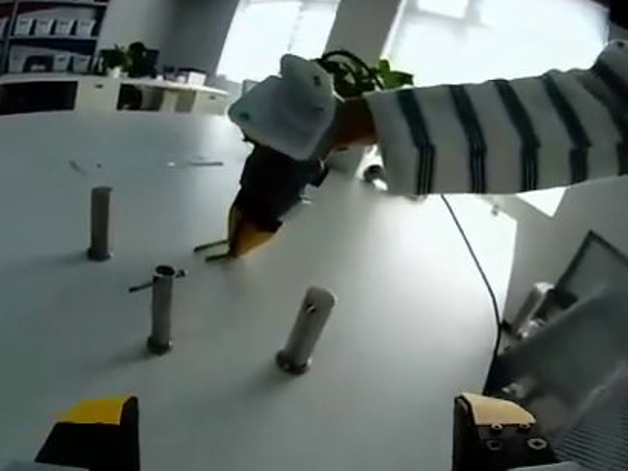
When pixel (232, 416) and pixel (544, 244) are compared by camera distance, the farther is pixel (544, 244).
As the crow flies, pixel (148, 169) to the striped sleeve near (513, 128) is 51 cm.
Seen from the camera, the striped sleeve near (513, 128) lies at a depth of 23 cm.
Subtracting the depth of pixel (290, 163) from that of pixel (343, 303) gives 5 cm.
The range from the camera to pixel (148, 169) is 48 cm.
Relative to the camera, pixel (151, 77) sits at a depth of 310 cm.
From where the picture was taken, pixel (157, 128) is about 77 cm away.
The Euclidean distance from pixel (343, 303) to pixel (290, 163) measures 15 cm.
